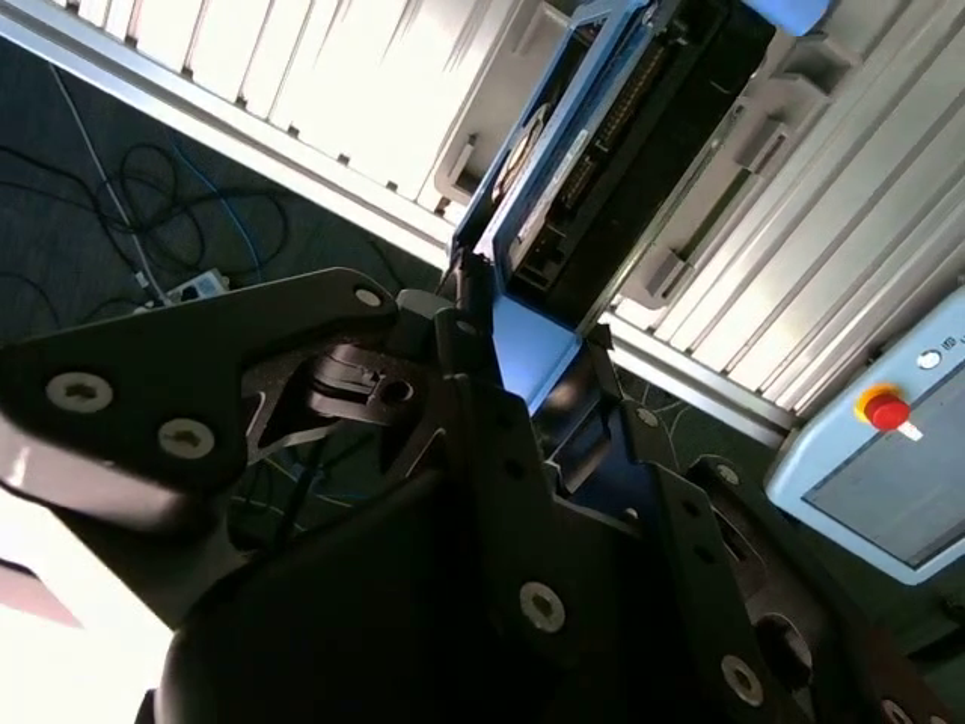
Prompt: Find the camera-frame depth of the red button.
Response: 46.4 cm

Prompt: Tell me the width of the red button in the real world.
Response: 2.9 cm

